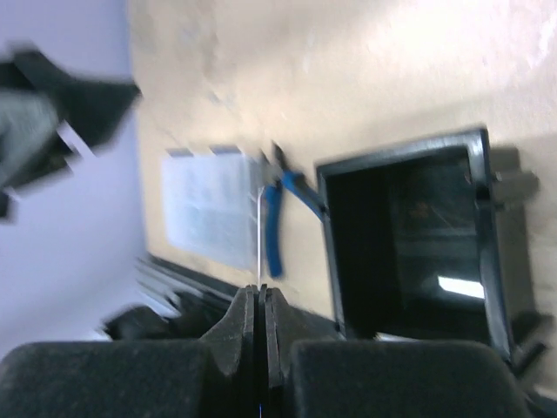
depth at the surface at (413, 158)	23 centimetres
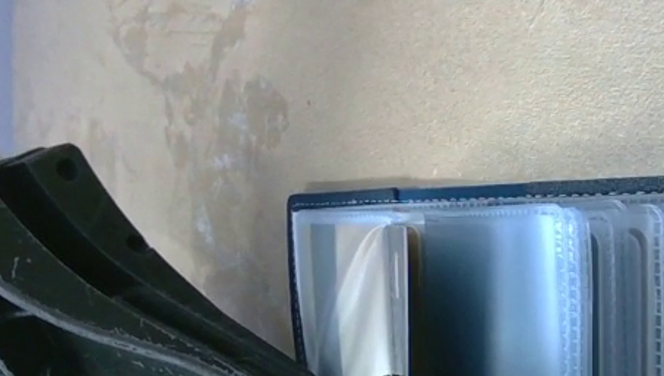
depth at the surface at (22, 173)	21 centimetres
